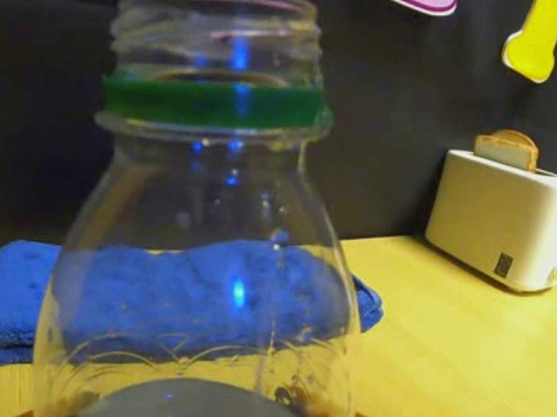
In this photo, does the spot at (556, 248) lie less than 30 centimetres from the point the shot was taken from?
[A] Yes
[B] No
B
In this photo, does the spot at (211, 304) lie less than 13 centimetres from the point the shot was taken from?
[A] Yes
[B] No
A
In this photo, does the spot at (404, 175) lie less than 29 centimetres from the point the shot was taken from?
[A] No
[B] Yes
A
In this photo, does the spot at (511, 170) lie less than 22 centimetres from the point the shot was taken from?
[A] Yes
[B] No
B
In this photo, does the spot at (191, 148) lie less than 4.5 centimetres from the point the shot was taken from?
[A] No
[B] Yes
A
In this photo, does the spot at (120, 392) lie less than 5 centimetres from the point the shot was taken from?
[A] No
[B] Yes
A
